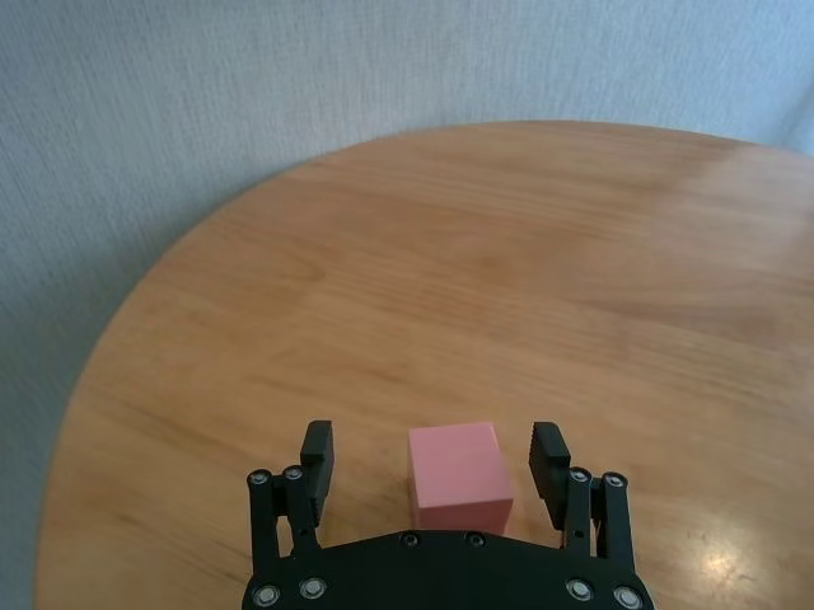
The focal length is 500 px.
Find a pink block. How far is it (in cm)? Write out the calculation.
Position in the image: (462, 483)
Endpoints: (413, 481), (509, 477)
Size in pixels = √((509 − 413)² + (481 − 477)²) = 96 px
Real size ≈ 3.1 cm
Depth = focal length × real size ÷ size in pixels = 500 × 3.1 ÷ 96 = 16.1 cm
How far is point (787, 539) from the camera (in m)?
0.175
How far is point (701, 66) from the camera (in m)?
0.796
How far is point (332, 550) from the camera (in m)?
0.106
